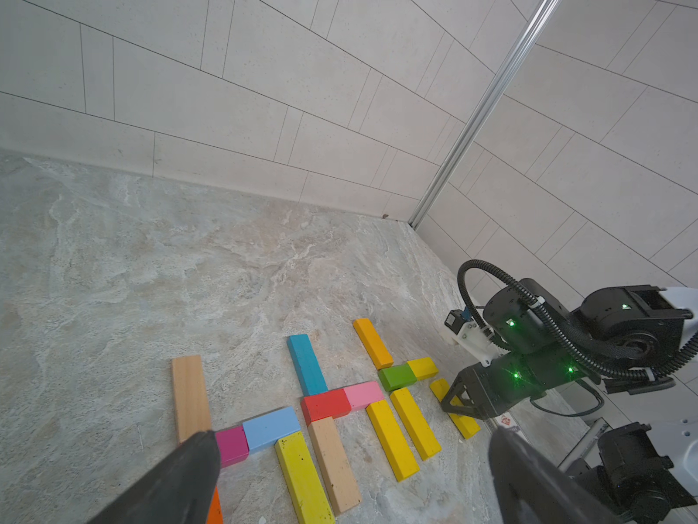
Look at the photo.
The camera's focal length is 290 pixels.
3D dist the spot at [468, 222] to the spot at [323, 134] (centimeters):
52
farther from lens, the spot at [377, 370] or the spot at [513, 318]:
spot at [377, 370]
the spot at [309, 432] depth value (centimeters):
34
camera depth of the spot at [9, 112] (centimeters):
45
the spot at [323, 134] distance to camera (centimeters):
71
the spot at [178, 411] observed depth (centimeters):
29
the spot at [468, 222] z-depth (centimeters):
92
